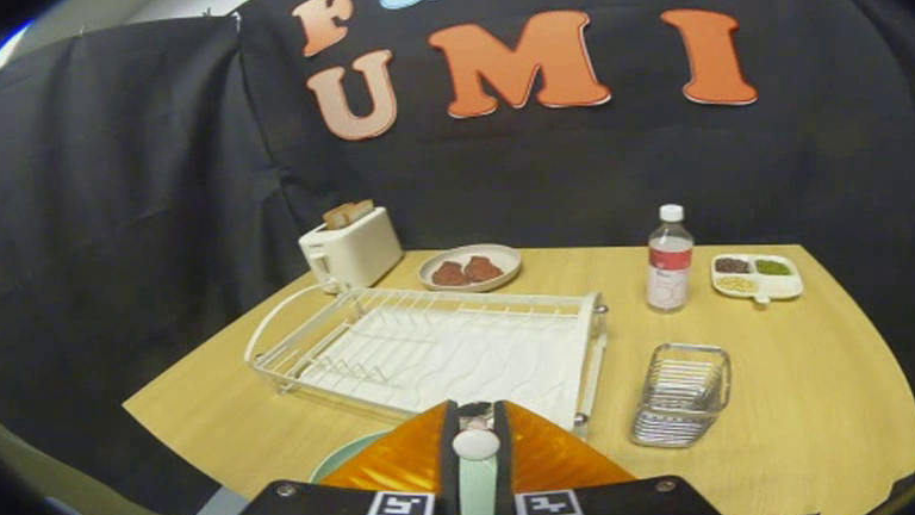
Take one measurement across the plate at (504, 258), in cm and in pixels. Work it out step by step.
Physical size ≈ 19.5 cm
Opposite edges: (421, 267), (520, 267)
Size in pixels = 520 − 421 = 99 px
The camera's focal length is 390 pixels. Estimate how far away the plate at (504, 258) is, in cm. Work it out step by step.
Distance = focal length × physical size / size in pixels = 390 × 19.5 / 99 = 76.8 cm
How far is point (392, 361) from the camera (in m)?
0.51
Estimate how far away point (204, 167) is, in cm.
85.0
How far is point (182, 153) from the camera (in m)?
0.79
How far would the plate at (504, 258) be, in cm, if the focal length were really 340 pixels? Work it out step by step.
Distance = focal length × physical size / size in pixels = 340 × 19.5 / 99 = 67.0 cm
